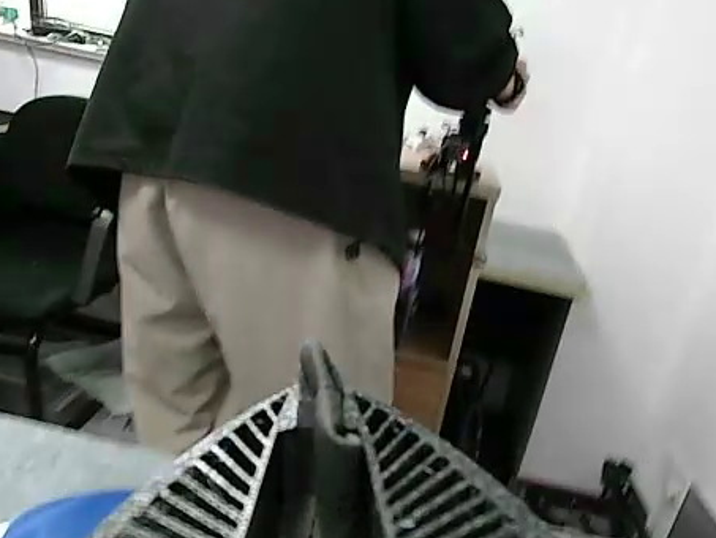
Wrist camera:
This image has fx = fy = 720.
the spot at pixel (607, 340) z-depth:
164 cm
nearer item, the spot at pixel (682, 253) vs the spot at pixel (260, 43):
The spot at pixel (260, 43)
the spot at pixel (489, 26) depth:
72 cm
